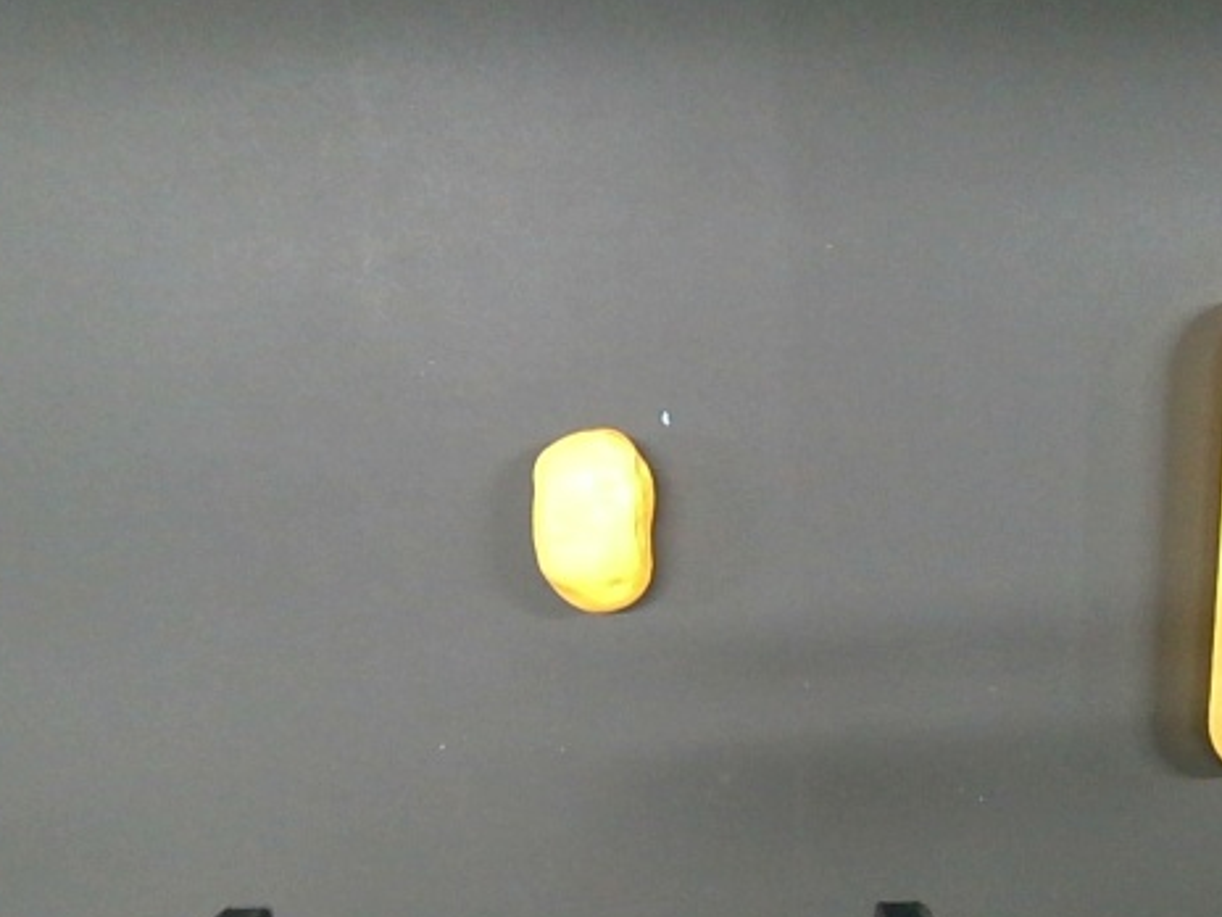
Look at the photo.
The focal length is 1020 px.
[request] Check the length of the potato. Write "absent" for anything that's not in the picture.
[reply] 0.093 meters
